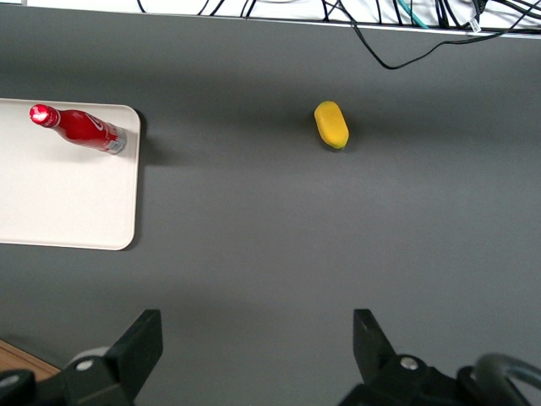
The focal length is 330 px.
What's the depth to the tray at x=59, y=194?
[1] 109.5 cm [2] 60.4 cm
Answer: 2
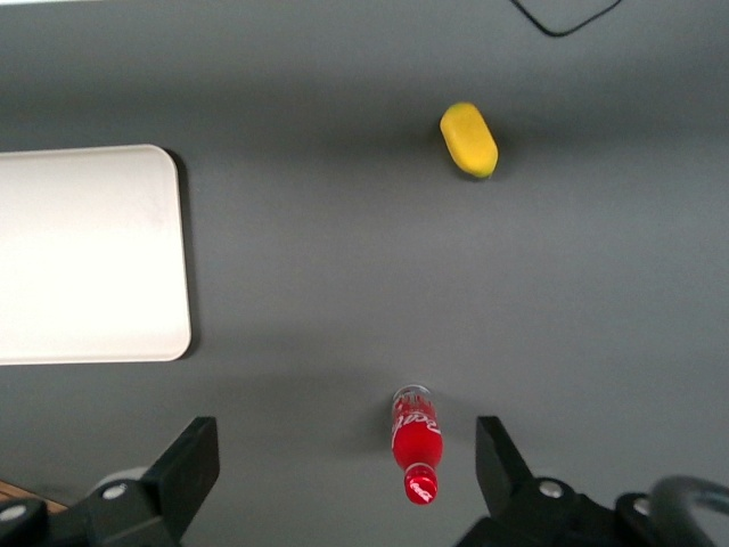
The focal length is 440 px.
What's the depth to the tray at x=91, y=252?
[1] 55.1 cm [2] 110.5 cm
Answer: 1
